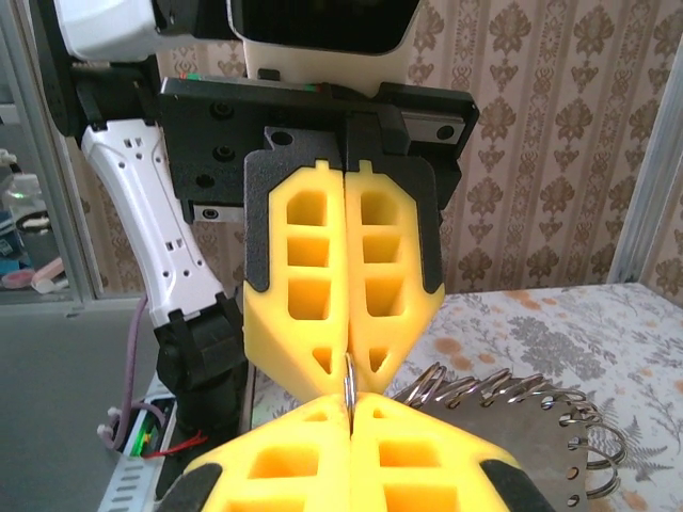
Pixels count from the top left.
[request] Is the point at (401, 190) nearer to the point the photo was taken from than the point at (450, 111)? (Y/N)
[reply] Y
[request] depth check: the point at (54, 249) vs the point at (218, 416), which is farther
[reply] the point at (54, 249)
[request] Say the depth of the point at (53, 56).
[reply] 13.7 in
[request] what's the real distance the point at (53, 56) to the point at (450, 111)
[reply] 14.6 in
